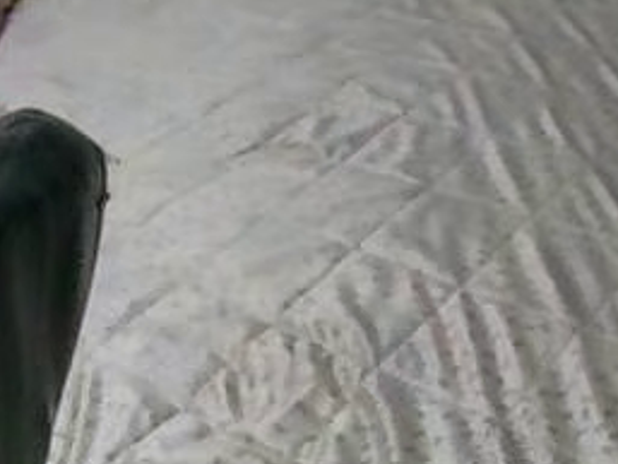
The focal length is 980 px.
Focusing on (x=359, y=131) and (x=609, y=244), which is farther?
(x=359, y=131)

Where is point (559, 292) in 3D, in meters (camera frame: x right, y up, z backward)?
(0.179, -0.042, -0.700)

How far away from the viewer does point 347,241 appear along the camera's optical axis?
79.1cm

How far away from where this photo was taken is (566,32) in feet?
3.328

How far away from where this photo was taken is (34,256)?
0.271 ft

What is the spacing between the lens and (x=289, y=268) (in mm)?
780

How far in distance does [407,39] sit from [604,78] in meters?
0.233

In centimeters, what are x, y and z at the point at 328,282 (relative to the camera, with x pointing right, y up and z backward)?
(1.5, -3.7, -75.5)

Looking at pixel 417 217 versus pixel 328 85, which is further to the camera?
pixel 328 85

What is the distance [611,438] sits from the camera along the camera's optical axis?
0.592m

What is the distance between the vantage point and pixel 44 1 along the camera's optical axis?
1356 millimetres

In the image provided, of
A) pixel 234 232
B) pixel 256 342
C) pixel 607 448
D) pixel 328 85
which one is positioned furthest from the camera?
pixel 328 85

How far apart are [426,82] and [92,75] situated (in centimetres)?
40.3

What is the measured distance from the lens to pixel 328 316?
72.5 cm

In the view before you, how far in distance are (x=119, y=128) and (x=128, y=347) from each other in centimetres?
34.0

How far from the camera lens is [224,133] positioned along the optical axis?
966mm

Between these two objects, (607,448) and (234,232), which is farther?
(234,232)

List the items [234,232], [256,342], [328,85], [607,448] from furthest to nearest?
[328,85]
[234,232]
[256,342]
[607,448]

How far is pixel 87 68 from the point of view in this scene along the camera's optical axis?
3.780ft

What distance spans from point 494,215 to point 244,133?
28.7cm

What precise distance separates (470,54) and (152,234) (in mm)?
390

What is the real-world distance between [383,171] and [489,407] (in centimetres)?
28.8

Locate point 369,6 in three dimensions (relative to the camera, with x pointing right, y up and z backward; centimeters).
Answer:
(7.3, 27.2, -115.3)
